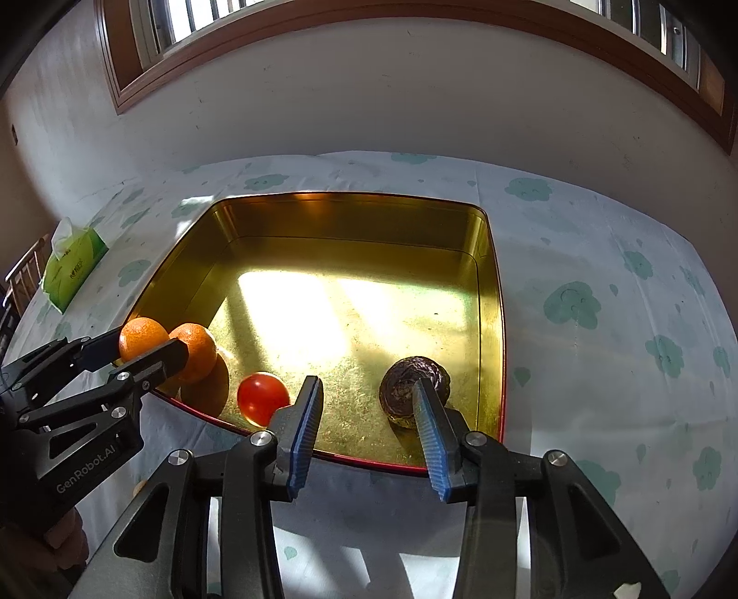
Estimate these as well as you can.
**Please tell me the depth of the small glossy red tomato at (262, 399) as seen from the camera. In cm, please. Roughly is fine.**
approximately 14cm

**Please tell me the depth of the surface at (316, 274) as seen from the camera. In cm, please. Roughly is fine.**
approximately 22cm

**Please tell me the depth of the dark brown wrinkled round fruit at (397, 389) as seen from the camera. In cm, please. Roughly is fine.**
approximately 14cm

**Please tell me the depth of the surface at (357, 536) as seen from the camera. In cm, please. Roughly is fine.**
approximately 11cm

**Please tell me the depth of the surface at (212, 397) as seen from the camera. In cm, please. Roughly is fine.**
approximately 16cm

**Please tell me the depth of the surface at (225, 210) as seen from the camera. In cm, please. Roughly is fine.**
approximately 23cm

